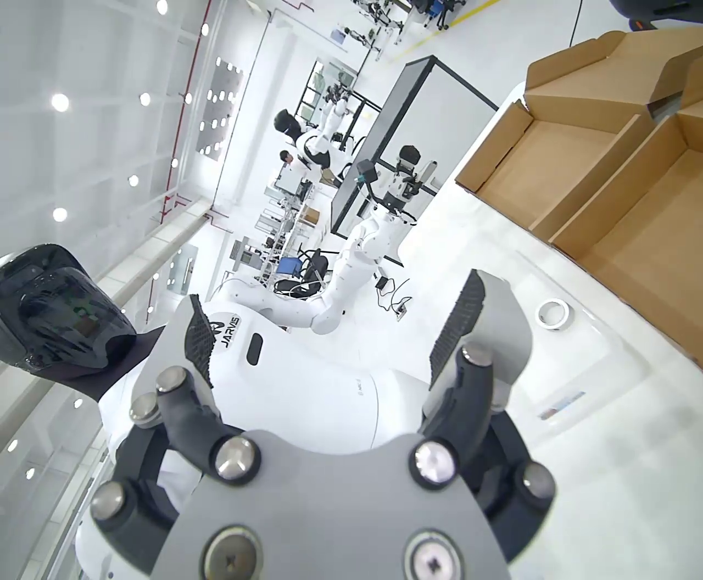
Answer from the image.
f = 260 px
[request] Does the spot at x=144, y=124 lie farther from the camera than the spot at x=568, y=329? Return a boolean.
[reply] True
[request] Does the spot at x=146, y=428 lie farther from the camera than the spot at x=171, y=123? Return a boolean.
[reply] False
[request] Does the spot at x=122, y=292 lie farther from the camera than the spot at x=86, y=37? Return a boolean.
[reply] True
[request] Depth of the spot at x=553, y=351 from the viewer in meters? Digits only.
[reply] 0.37
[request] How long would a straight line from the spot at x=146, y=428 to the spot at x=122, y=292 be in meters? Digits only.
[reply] 4.97
